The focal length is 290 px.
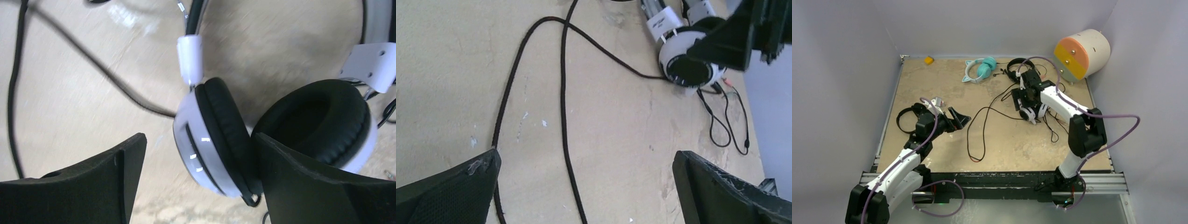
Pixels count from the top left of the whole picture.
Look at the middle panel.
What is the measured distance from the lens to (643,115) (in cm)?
40.4

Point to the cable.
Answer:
(563, 112)

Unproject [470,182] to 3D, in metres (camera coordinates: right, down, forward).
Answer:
(-0.049, 0.028, 0.116)

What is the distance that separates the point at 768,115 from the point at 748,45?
52.6 cm

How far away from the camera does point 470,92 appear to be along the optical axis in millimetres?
245

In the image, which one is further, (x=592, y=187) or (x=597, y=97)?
(x=597, y=97)

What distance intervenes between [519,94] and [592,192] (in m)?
0.13

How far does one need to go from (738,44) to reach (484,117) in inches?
10.78

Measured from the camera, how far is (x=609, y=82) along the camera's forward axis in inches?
14.40

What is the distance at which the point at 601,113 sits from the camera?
0.35m

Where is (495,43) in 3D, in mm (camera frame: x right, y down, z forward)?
(-90, -63, 268)

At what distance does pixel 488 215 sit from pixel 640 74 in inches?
10.60

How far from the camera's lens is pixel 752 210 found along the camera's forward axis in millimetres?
76

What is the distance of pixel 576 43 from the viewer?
33.8cm

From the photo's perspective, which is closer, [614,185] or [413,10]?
[413,10]

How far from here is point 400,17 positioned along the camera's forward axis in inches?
8.62

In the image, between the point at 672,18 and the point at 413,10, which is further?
the point at 672,18

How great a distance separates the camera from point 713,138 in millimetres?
545
